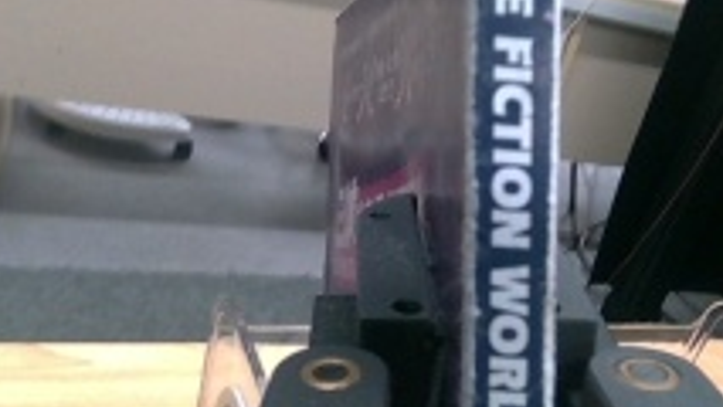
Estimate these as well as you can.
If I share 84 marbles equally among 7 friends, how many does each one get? 12 marbles
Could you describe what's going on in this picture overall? A dark gripper is holding an upright object with printed lettering on its narrow side, above a light wooden surface. Behind it there is a grey floor, a pale panel and part of a white object with a dark end. The background is rather blurry.
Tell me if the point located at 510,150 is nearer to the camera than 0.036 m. no
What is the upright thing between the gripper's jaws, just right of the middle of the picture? It looks like a book or a similar boxed item with printing on its spine.
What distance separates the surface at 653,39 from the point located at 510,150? ~1.8 m
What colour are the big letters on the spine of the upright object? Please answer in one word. White
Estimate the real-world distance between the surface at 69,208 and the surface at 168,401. ~1.4 m
